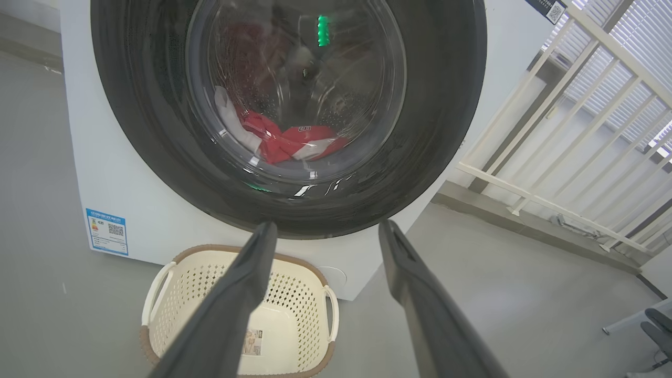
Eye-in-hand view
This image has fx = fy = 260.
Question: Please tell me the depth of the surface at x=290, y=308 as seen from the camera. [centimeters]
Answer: 58.0 centimeters

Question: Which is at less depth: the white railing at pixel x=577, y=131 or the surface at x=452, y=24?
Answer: The surface at x=452, y=24

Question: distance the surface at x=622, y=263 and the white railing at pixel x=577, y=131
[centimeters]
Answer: 109.6 centimeters

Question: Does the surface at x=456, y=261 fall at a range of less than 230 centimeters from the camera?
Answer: Yes

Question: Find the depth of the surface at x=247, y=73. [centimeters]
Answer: 37.1 centimeters

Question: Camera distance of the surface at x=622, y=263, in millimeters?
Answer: 1647 millimeters

